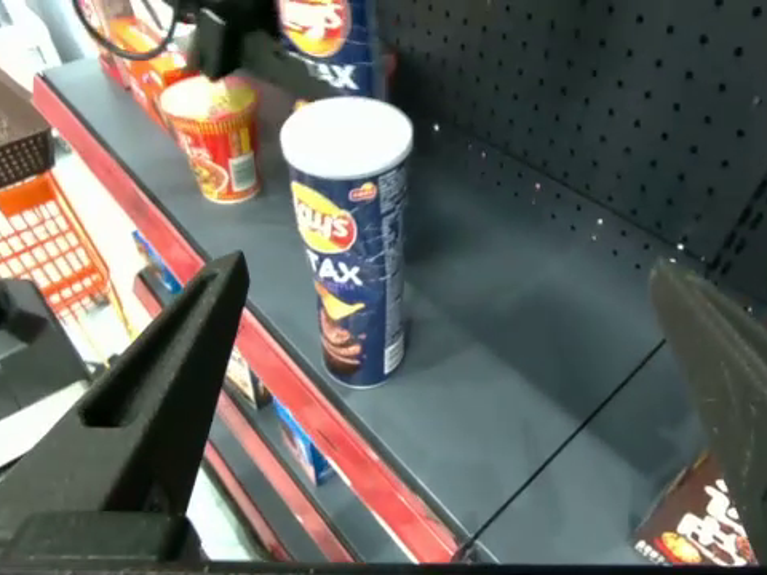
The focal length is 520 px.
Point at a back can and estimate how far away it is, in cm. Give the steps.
Location: (329, 26)
Opposite edges: (290, 50), (379, 50)
Span in the image = 379 − 290 = 89 px
Physical span ≈ 5.8 cm
Depth = focal length × physical span / span in the image = 520 × 5.8 / 89 = 33.9 cm
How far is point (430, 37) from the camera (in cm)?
55.6
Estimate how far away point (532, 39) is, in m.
0.466
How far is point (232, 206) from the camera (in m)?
0.540
